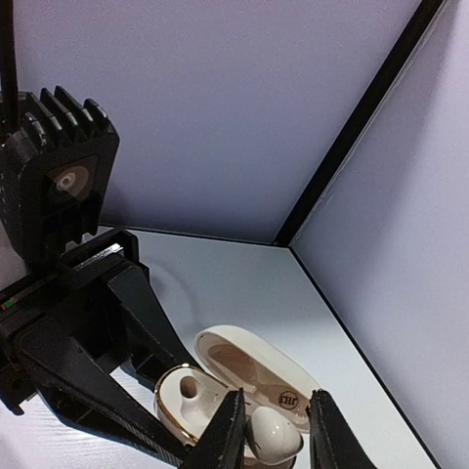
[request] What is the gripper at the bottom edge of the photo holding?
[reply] a white earbud
[request] gripper-frame offset to the white earbud at 273,443? Roughly is fine.
[reply] left by 2 mm, then down by 3 mm, then back by 12 mm
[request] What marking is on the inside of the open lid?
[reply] a small dark logo
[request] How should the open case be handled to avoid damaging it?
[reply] gently, without straining the lid's hinge
